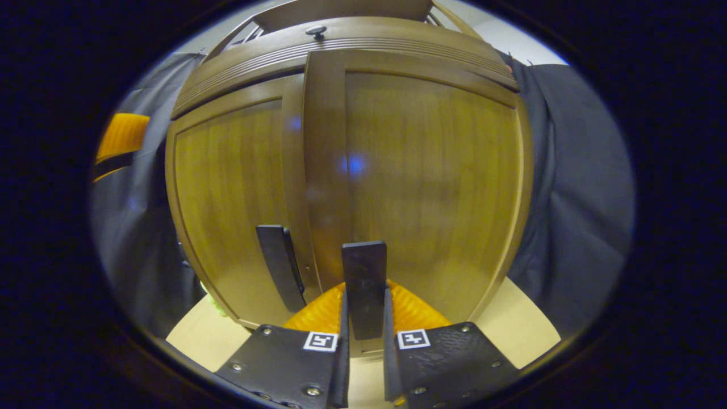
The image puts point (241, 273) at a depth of 0.182 meters.
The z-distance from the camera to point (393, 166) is 0.144 meters.
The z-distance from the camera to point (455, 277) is 0.190 meters.
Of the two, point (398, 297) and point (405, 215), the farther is point (405, 215).
